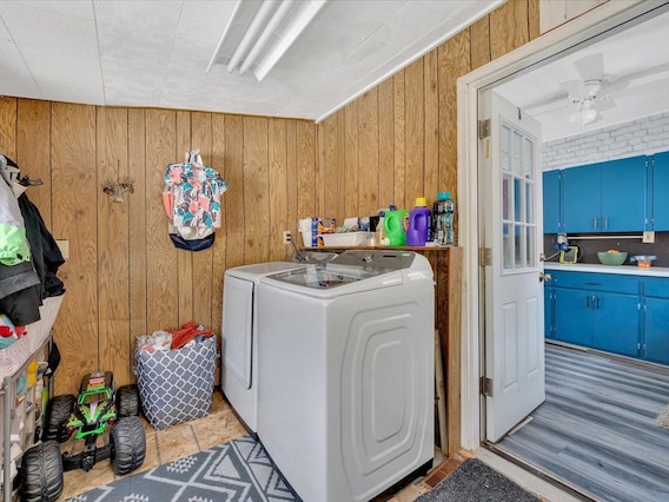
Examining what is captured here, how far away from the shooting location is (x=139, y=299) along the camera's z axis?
251 centimetres

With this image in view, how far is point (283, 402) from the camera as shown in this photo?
1598 millimetres

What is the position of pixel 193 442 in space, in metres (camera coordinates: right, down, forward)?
(-0.88, 1.19, 2.03)

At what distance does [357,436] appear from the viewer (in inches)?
55.8

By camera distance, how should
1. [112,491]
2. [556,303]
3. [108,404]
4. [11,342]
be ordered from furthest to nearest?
[556,303] → [108,404] → [112,491] → [11,342]

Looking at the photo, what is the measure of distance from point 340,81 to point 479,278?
1636mm

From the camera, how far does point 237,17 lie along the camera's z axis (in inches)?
59.7

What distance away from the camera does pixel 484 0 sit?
164cm

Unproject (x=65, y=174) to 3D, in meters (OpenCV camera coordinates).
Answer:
(-1.94, -0.55, 2.31)

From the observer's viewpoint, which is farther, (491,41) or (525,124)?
(525,124)

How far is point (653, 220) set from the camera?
140 inches

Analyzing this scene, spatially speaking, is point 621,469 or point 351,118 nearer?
point 621,469

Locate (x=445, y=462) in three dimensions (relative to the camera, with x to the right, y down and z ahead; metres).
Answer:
(0.60, 1.15, 1.84)

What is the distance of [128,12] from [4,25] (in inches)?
24.4

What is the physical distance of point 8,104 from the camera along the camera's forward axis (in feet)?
7.12

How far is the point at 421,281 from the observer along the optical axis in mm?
1698

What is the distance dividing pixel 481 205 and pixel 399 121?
2.73 ft

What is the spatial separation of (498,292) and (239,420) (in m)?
1.89

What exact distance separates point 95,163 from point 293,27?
5.93 feet

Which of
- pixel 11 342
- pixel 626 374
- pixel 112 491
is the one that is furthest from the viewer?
pixel 626 374

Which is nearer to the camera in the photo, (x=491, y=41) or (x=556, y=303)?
(x=491, y=41)

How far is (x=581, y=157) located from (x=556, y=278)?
1.53 m

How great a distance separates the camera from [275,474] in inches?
69.3
